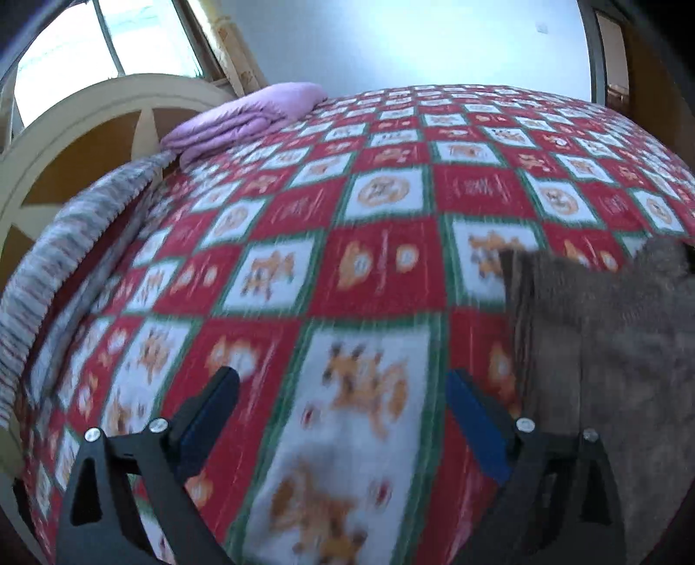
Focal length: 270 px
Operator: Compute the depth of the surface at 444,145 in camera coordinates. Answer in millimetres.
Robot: Depth: 293 mm.
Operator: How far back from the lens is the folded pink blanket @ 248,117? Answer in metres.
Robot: About 0.601 m.
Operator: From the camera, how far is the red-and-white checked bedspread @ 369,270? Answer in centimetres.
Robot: Estimated at 18.8 cm.
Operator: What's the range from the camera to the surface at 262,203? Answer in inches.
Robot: Looks like 12.3 in.
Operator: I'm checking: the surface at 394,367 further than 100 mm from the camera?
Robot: Yes
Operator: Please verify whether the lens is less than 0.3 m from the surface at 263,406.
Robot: Yes
